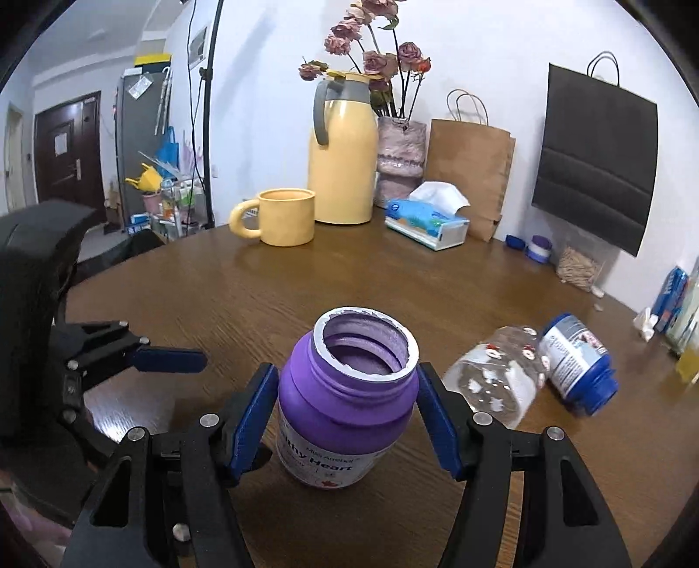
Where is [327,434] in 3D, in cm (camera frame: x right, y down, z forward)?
(-0.7, 5.1, 8.9)

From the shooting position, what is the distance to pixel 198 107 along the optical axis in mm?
1285

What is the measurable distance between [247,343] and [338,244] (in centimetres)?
25.2

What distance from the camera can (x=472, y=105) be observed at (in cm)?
47.4

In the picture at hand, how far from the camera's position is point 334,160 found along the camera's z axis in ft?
1.450

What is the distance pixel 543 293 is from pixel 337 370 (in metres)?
0.440

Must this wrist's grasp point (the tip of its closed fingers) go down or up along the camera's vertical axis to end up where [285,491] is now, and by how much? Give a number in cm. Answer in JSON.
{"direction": "down", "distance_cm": 8.1}

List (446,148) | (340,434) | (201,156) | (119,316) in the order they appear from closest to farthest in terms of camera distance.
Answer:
(340,434)
(119,316)
(446,148)
(201,156)

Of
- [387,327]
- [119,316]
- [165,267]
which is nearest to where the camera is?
[387,327]

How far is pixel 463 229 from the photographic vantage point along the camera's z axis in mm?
469

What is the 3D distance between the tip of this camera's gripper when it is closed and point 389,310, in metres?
0.170

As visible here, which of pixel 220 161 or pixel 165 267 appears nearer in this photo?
pixel 165 267

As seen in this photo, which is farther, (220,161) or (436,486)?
(220,161)

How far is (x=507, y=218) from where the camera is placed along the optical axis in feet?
1.810

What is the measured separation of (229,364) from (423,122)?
69.6 cm

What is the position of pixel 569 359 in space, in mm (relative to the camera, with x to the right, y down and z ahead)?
(197, 56, 170)

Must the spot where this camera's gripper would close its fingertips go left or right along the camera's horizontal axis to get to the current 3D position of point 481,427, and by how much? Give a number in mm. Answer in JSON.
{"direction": "right", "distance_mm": 41}

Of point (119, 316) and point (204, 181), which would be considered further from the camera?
point (204, 181)

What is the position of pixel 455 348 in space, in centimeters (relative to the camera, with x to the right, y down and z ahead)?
(10.9, 5.2, 24.7)

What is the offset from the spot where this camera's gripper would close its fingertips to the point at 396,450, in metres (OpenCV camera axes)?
(0.033, 0.068, 0.028)

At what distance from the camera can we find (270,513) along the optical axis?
4.46 inches

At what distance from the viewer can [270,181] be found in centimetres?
108.8

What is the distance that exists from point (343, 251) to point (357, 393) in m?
0.344

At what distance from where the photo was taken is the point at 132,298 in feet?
0.868

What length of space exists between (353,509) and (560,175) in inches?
22.61

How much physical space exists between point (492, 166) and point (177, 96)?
2448 millimetres

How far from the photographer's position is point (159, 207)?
171.9cm
